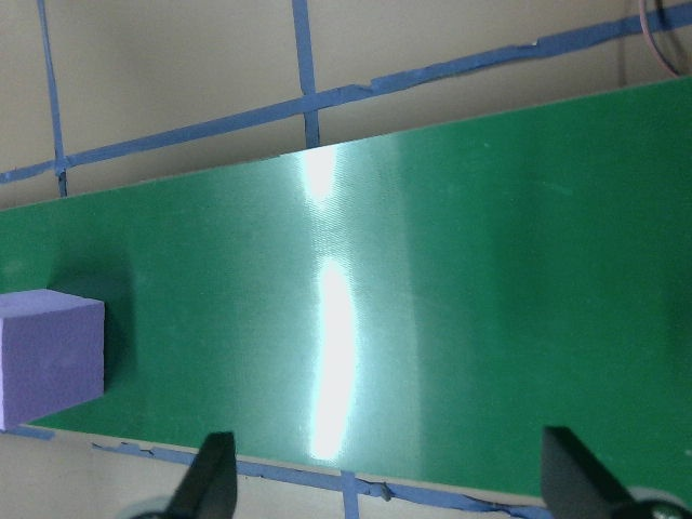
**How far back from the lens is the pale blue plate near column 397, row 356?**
pale blue plate not found

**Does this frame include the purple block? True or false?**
true

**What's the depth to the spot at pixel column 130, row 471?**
41.7 centimetres

